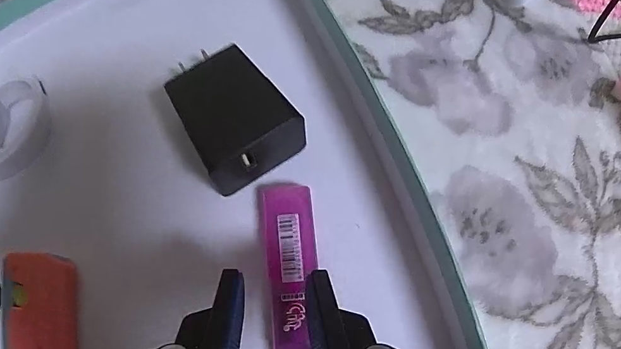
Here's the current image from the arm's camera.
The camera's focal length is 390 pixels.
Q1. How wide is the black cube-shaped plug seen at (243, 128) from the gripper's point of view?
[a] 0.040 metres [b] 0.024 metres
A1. a

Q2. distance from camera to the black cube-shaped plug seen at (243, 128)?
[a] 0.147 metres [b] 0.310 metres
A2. a

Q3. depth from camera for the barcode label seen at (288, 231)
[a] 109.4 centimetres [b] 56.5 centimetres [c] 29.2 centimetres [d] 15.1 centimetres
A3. d

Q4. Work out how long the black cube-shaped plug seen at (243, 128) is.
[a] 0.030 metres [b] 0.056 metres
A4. b

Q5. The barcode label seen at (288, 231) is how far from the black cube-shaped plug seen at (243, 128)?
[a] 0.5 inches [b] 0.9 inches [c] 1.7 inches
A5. c

